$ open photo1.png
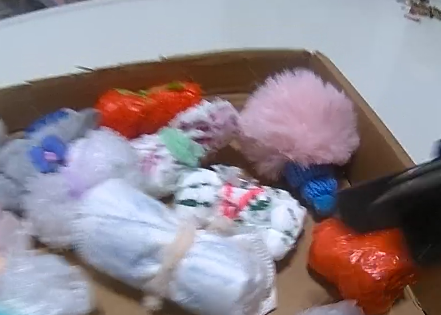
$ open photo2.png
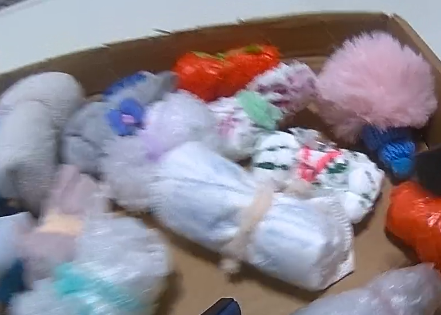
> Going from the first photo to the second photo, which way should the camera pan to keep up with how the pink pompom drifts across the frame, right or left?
right
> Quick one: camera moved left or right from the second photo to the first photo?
right
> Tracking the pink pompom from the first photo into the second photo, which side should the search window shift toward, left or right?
right
